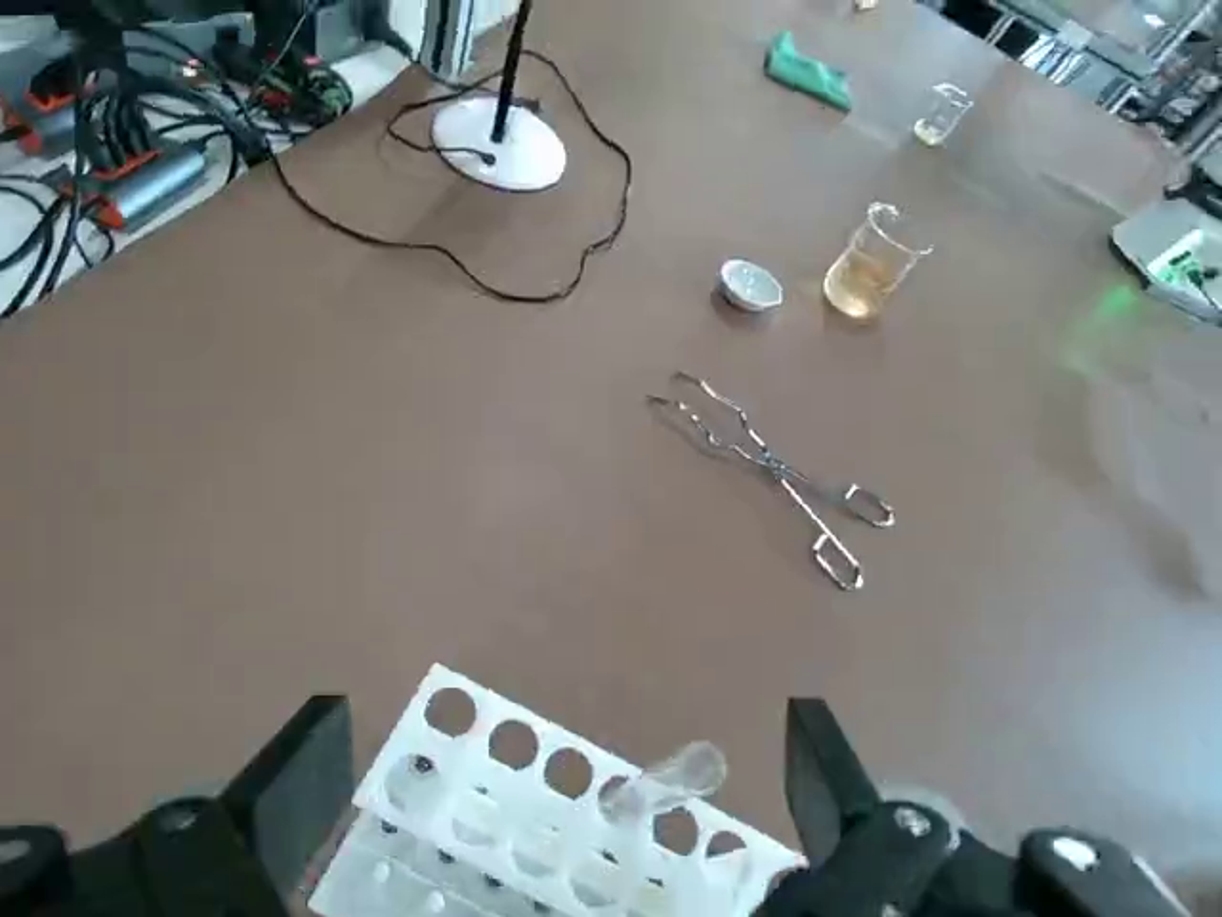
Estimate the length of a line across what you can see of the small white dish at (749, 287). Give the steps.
Actual size ≈ 6.7 cm
Opposite edges: (720, 273), (780, 302)
Apparent size = √((780 - 720)² + (302 - 273)²) = 67 px
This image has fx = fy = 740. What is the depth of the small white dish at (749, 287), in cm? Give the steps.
Distance = focal length · actual size / apparent size = 740 · 6.7 / 67 = 74.0 cm
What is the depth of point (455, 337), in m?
0.605
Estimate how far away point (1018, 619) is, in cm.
62.9
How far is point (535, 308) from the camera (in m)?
0.655
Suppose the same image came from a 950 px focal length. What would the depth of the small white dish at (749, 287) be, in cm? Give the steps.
Distance = focal length · actual size / apparent size = 950 · 6.7 / 67 = 95.0 cm
